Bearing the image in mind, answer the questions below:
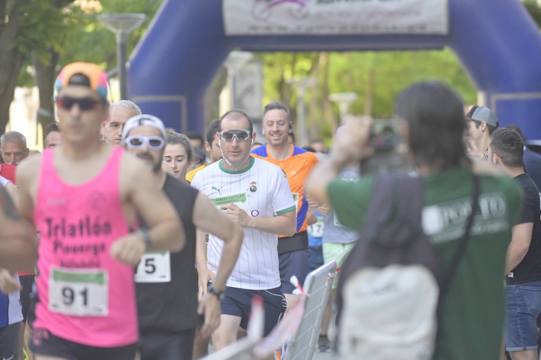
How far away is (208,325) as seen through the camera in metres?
7.72

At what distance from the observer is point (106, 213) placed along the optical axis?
6.22 metres

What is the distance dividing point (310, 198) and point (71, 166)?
7.98 m

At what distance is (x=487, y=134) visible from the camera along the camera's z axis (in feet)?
43.4

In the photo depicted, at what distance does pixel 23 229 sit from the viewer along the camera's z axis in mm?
6609

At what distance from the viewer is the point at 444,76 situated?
74.4 metres

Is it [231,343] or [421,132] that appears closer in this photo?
[421,132]

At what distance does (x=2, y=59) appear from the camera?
914 inches

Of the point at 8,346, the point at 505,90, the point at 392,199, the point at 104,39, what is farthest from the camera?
the point at 104,39

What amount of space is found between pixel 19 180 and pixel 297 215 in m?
7.72

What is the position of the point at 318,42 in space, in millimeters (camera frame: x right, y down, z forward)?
(799, -2290, 27141)

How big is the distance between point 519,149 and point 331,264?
1.63m

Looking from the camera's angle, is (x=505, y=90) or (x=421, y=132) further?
(x=505, y=90)

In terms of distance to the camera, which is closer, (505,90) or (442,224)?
(442,224)

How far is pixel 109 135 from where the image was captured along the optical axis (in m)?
10.5

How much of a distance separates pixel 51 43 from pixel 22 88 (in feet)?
105

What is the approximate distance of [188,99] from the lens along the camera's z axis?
26609 millimetres

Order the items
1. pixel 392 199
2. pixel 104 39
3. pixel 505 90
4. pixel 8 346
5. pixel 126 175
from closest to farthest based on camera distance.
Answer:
pixel 392 199 < pixel 126 175 < pixel 8 346 < pixel 505 90 < pixel 104 39

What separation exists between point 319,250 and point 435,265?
45.6 feet

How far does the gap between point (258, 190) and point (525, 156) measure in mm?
3031

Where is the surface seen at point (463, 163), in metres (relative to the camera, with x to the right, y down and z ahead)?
(0.68, -0.06, 5.73)

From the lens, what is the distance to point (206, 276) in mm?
10437

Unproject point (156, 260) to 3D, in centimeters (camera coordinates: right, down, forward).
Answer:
(-56, 39, 795)
